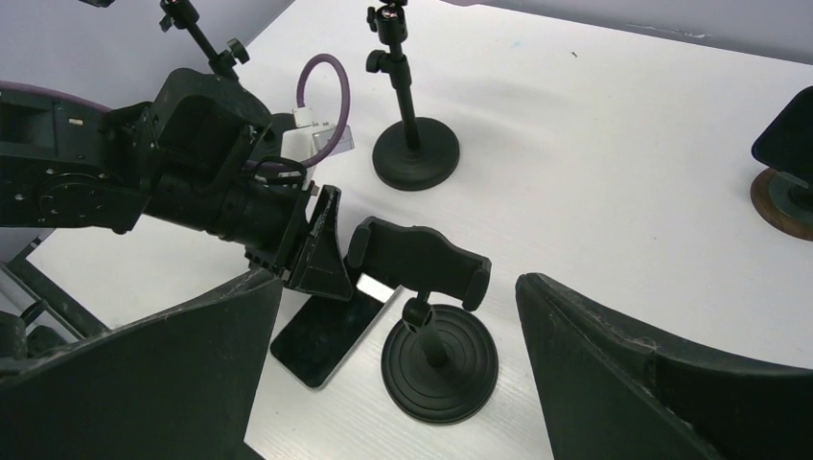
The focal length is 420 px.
If the gripper pushed the phone sideways away from itself, which way would the phone slide, right or left, from the camera's view?
A: right
B: left
Answer: B: left
If the only one of the empty clamp and the phone left unmoved is the one nearest the lens, is the phone left unmoved?
A: yes
B: no
Answer: B: no
If a flash went off at the camera, which object would its light reach last, the phone or the empty clamp?
A: the empty clamp
B: the phone
Answer: B: the phone
